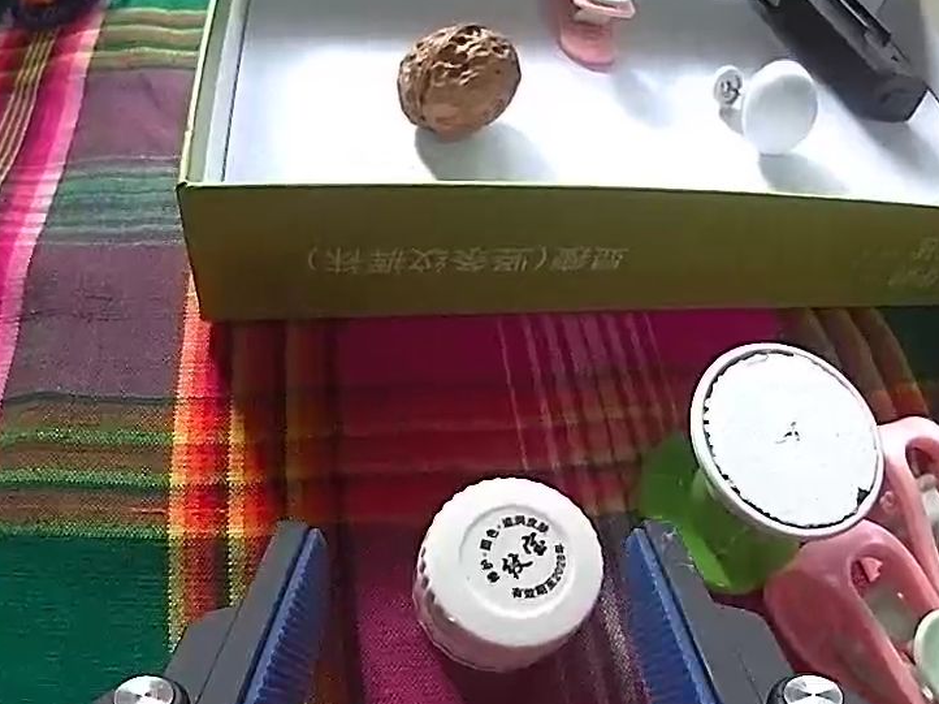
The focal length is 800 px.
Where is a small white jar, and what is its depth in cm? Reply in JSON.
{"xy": [509, 590], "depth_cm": 11.0}
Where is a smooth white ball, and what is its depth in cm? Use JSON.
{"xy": [778, 106], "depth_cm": 19.3}
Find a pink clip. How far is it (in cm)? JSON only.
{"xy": [596, 1], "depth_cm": 20.5}
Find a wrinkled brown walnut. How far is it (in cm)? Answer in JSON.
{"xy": [459, 80], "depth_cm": 17.4}
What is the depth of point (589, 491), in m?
0.14
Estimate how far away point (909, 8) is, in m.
0.25
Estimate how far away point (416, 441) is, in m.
0.14
